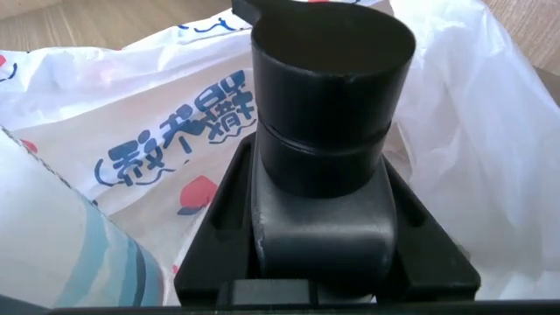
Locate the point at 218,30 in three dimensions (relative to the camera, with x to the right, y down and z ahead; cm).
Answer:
(-3.3, -6.7, 15.1)

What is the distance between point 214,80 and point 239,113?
0.082 feet

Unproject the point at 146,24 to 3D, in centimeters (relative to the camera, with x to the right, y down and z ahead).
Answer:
(-16.2, -16.0, 34.5)

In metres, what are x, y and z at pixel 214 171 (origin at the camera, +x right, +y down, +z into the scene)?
(-0.041, 0.010, 0.180)

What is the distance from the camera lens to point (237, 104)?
0.556ft

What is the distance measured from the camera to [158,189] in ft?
0.568

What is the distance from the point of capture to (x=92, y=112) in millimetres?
149

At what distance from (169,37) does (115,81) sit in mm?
36

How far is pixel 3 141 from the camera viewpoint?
0.062m

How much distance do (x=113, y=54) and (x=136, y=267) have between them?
0.345 ft

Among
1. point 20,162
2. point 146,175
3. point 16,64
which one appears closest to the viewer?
point 20,162

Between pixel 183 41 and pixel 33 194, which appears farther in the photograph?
pixel 183 41

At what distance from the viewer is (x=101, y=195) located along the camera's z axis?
159 millimetres

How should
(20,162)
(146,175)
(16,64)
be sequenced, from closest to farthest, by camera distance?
(20,162)
(16,64)
(146,175)

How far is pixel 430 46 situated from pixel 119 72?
151 millimetres

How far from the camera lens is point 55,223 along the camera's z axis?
69mm

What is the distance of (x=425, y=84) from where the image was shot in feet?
0.448

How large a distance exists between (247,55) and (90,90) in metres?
0.082

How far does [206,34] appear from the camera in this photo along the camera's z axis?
15.0 cm

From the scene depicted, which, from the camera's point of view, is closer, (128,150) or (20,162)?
(20,162)

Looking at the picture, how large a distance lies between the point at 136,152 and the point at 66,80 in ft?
0.156

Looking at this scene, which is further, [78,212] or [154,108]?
[154,108]

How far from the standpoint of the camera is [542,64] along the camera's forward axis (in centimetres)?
24.5
